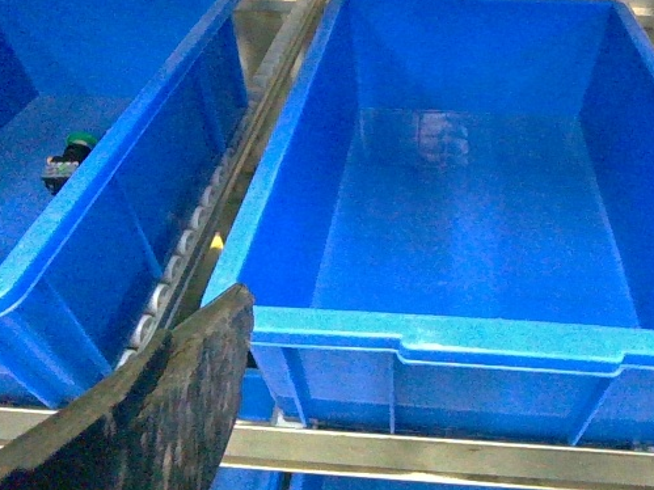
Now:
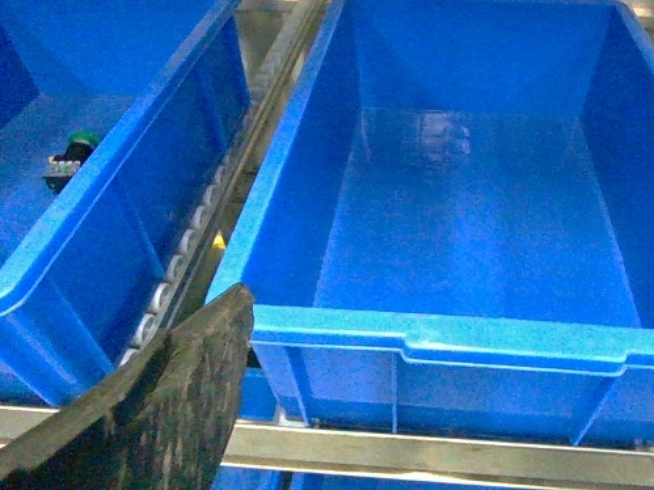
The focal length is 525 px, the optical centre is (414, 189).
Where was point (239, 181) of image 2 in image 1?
[237, 182]
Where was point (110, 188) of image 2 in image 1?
[108, 188]
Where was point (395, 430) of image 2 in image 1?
[393, 430]
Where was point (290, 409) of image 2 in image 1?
[287, 410]
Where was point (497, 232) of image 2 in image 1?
[495, 232]
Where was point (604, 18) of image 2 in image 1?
[603, 18]
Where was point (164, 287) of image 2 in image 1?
[162, 288]
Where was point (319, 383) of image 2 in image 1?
[316, 384]
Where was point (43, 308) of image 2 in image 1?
[40, 309]
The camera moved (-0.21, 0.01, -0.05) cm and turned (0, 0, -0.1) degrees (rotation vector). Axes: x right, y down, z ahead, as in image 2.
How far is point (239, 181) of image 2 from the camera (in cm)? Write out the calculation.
Same point in image 1: (237, 182)
Lens distortion: small
Without the rotation = (237, 182) rotated by (0, 0, 0.1) degrees = (237, 182)
Parallax in x = 237 - 239 = -2 px, too small to triangulate
Estimated depth ≈ 60.5 cm
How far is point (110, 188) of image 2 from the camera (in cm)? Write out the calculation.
Same point in image 1: (108, 188)
Lens distortion: small
Without the rotation = (108, 188) rotated by (0, 0, 0.1) degrees = (108, 187)
Parallax in x = 108 - 110 = -2 px, too small to triangulate
Estimated depth ≈ 40.7 cm
